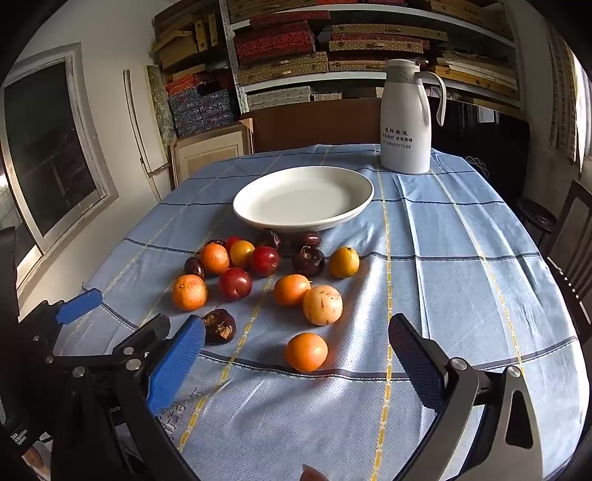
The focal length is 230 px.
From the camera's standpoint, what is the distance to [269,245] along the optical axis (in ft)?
1.031

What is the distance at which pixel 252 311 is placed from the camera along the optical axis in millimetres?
257

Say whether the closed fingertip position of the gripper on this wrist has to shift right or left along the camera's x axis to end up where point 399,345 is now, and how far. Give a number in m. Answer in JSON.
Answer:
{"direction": "right", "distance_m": 0.049}

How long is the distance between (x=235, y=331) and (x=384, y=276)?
0.611ft

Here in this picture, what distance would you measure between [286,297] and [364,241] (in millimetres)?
154

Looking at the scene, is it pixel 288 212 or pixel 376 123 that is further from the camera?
pixel 376 123

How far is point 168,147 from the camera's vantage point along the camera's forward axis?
1.366 meters

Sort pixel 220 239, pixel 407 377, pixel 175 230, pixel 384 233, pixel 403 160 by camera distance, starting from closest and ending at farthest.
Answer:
pixel 407 377, pixel 384 233, pixel 220 239, pixel 175 230, pixel 403 160

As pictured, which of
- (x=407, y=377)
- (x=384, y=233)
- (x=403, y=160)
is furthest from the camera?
(x=403, y=160)

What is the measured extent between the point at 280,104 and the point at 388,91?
97.6cm

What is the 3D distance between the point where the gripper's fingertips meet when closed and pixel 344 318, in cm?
11.6

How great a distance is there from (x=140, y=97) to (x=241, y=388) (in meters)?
1.737

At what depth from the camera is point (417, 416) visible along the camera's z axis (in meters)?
0.135

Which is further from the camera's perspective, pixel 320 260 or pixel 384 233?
pixel 384 233

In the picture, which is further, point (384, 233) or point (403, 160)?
point (403, 160)

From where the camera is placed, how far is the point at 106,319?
0.262 meters

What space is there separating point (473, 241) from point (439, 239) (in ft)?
0.217

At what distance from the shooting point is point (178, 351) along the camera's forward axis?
80 mm

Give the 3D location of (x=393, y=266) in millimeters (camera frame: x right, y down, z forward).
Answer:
(126, 19, 279)

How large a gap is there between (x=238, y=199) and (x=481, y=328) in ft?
1.424

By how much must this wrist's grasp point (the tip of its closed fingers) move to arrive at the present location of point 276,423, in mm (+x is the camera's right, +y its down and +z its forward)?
(-19, 106, 21)

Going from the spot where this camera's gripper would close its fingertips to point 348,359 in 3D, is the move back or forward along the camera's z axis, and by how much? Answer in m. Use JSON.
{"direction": "forward", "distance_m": 0.063}

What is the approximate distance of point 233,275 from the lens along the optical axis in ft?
0.856

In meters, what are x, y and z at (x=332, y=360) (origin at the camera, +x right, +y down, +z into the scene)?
(0.032, 0.101, 0.194)

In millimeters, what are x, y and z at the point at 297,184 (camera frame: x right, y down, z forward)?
(-1, -150, 488)

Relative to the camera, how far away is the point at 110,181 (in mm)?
987

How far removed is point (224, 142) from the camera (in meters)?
1.278
